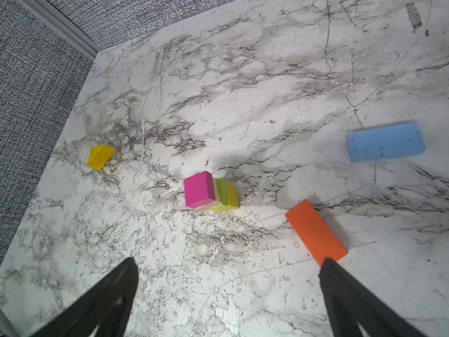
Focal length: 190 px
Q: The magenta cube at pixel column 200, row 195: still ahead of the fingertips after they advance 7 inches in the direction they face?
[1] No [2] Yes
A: [1] No
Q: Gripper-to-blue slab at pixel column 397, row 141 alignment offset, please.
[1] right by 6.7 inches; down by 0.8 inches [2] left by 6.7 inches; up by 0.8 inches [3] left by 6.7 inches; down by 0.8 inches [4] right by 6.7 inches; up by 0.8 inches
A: [4] right by 6.7 inches; up by 0.8 inches
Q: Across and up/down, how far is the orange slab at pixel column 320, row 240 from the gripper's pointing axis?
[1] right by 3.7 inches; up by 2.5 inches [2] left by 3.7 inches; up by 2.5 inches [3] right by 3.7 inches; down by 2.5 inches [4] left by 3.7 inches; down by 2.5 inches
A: [3] right by 3.7 inches; down by 2.5 inches
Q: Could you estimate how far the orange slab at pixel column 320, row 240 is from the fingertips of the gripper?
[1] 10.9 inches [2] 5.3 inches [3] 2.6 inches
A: [2] 5.3 inches
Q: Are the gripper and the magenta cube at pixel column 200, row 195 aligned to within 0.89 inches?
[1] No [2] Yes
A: [1] No
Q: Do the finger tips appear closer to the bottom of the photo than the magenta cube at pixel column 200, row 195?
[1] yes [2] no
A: [1] yes
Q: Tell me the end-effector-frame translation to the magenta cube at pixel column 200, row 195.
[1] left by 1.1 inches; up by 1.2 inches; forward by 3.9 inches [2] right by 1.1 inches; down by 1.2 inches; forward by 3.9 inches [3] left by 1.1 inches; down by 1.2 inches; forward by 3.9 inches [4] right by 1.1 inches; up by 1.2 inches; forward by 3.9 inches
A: [3] left by 1.1 inches; down by 1.2 inches; forward by 3.9 inches
